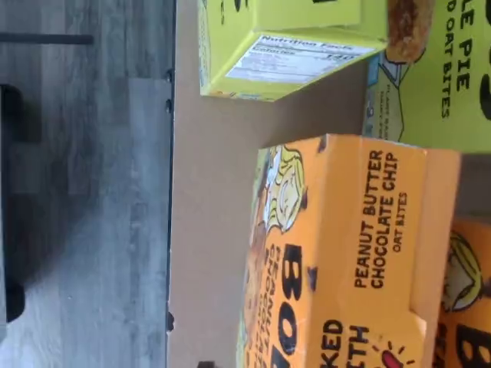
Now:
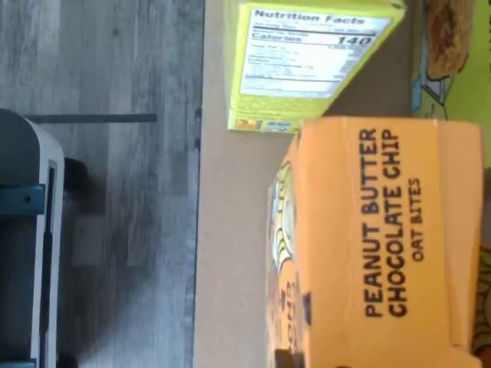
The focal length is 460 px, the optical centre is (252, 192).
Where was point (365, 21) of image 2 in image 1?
[354, 48]
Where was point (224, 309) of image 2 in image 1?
[197, 260]
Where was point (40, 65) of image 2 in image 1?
out of view
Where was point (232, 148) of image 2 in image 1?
[204, 113]
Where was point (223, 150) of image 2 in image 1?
[196, 115]
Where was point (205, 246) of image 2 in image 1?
[180, 204]
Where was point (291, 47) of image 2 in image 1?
[283, 56]
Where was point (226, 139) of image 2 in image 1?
[199, 104]
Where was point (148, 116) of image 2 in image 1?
[84, 38]
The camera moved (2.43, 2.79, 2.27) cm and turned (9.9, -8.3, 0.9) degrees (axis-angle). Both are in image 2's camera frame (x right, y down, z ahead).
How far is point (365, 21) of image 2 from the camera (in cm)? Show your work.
Same point in image 1: (354, 48)
Lens distortion: small
Without the rotation = (354, 48) rotated by (-9.9, 8.3, -0.9) degrees = (420, 125)
Disparity in y = 125 - 21 = 104 px
Pixels from centre = 125 - 192 = -67 px
Depth = (focal length * move down - pixels from centre * move ahead) / disparity = (460 * 2.79 - (-67) * 2.27) / 104 = (1283.4 - (-152.09)) / 104 = 1435.49 / 104 = 13.8 cm
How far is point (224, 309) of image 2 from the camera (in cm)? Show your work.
Same point in image 1: (197, 260)
Lens distortion: small
Without the rotation = (197, 260) rotated by (-9.9, 8.3, -0.9) degrees = (265, 344)
Disparity in x = 265 - 224 = 41 px
Pixels from centre = 265 - 252 = 13 px
Depth = (focal length * move right - pixels from centre * move ahead) / disparity = (460 * 2.43 - 13 * 2.27) / 41 = (1117.8 - 29.51) / 41 = 1088.29 / 41 = 26.5 cm
